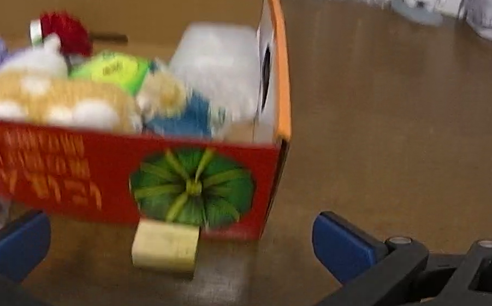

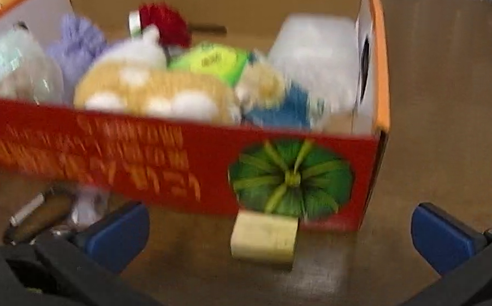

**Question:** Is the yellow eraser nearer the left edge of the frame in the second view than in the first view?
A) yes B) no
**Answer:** B) no

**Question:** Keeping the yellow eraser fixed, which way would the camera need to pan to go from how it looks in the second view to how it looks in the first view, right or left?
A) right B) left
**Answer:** A) right

